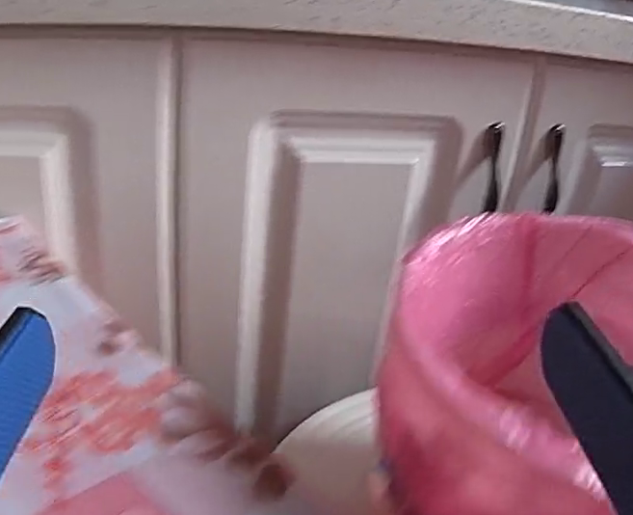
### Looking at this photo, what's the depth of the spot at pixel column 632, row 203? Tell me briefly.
562 millimetres.

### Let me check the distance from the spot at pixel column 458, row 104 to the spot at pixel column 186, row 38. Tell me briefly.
Approximately 221 millimetres.

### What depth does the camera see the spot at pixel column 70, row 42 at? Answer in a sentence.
I'd estimate 373 millimetres.

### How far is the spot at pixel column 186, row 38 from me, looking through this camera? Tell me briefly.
392 millimetres or so.

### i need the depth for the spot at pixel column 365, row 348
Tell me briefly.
Approximately 590 millimetres.

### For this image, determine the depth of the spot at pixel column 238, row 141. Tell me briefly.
Approximately 444 millimetres.

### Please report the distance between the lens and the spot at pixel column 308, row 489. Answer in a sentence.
The camera is 271 millimetres from the spot at pixel column 308, row 489.

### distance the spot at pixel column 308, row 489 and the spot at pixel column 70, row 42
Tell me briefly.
approx 326 millimetres

